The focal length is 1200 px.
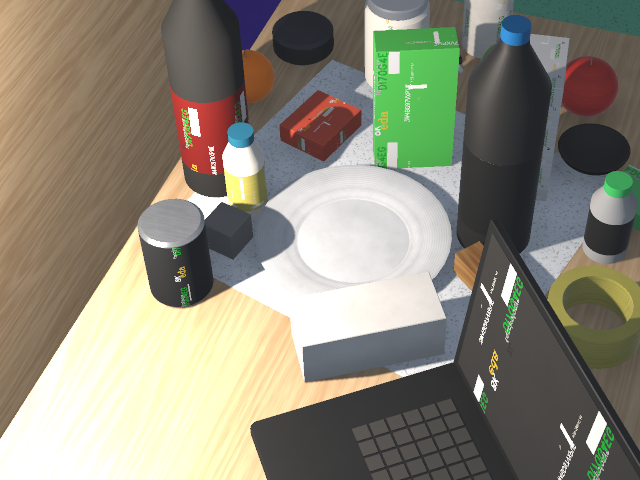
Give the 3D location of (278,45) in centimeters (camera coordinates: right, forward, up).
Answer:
(-5.7, 165.6, 26.7)

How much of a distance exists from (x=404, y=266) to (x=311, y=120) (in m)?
0.257

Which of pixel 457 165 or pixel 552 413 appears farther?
pixel 457 165

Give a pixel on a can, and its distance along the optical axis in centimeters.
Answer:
(303, 38), 165.0 centimeters

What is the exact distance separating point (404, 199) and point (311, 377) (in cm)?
28.5

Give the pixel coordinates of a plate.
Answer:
[351, 229]

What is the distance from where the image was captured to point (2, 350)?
1.707 metres

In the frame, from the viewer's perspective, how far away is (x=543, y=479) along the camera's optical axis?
1140 mm

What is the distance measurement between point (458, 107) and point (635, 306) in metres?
0.417

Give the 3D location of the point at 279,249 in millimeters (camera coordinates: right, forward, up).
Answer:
(-48, 1422, -11)

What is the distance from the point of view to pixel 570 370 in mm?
1048

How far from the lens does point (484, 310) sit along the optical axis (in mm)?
1201

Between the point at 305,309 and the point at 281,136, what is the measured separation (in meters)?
0.339

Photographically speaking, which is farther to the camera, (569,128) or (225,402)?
(569,128)

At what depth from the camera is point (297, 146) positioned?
1.549m

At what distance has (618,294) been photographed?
4.379 ft

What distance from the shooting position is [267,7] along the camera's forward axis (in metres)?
3.273

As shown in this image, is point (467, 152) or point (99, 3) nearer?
point (467, 152)

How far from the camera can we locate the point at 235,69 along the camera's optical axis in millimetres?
1374
